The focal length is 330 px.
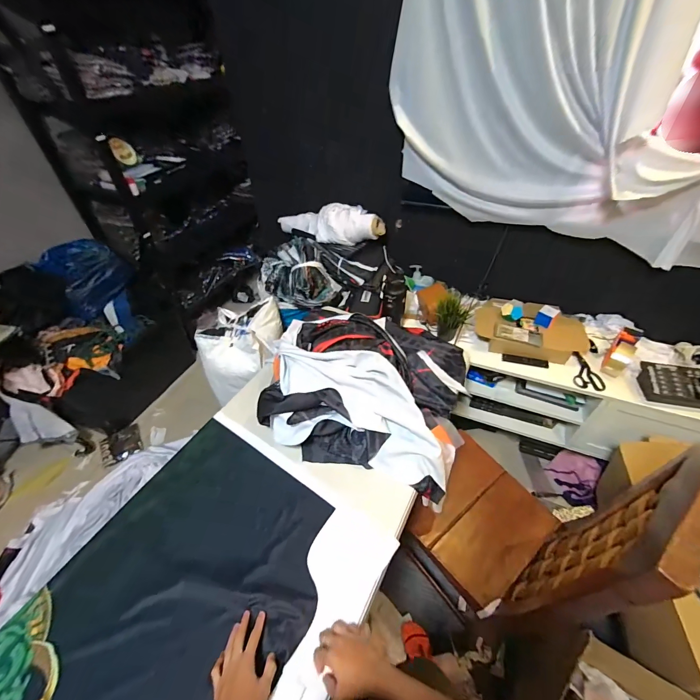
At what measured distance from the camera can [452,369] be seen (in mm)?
1075

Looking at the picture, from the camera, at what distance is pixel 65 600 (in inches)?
25.85

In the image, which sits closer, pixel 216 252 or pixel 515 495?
pixel 515 495

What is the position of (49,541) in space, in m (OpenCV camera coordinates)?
(-1.261, 0.807, 1.393)

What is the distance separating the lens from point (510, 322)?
129.3cm

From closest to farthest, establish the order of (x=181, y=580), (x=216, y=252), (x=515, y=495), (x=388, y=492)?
(x=181, y=580) < (x=388, y=492) < (x=515, y=495) < (x=216, y=252)

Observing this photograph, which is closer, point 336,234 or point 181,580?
point 181,580

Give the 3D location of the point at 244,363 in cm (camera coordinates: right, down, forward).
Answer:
(-40.3, 5.3, 127.5)

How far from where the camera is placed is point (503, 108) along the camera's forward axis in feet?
3.219

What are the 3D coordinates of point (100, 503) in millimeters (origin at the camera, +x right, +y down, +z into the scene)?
(-1127, 699, 1500)

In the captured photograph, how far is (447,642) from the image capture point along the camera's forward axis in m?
1.145

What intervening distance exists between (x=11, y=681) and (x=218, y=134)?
254.7 centimetres

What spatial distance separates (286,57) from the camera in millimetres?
1971

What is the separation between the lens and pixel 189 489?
0.808 m

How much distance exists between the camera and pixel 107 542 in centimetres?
73.0

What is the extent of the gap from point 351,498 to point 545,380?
2.791 ft

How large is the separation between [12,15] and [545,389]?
94.63 inches

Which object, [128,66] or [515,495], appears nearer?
[515,495]

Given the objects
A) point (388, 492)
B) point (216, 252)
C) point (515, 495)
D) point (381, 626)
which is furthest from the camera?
point (216, 252)

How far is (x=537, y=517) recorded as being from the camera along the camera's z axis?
0.973m

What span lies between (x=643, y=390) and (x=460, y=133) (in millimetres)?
1028

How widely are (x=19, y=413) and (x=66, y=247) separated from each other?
0.808 metres

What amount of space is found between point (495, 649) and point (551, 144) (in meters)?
1.627
